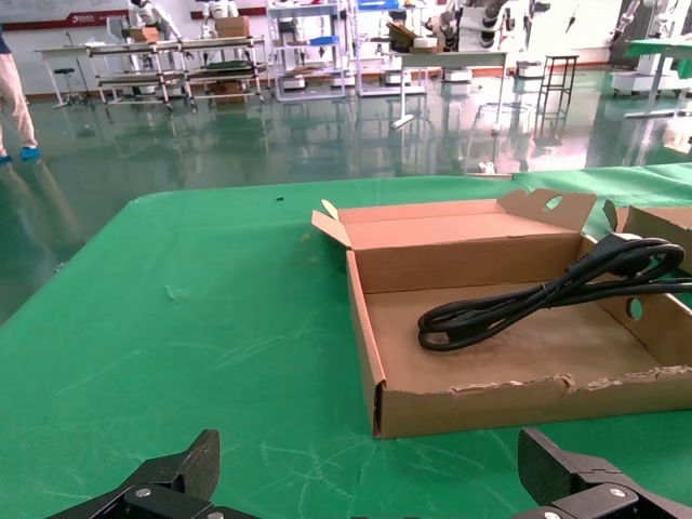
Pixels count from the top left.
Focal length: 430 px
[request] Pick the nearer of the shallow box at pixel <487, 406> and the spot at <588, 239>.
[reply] The shallow box at pixel <487, 406>
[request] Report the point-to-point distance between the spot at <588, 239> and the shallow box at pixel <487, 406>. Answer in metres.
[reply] About 0.25 metres
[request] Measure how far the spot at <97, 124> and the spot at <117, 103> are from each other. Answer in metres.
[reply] About 0.80 metres
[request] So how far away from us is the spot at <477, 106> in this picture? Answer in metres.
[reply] About 4.32 metres
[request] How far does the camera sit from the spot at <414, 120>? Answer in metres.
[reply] About 3.98 metres
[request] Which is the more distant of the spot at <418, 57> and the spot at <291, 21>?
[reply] The spot at <291, 21>
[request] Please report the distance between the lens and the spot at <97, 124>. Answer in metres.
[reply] About 4.45 metres
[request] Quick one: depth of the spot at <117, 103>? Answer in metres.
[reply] About 5.09 metres
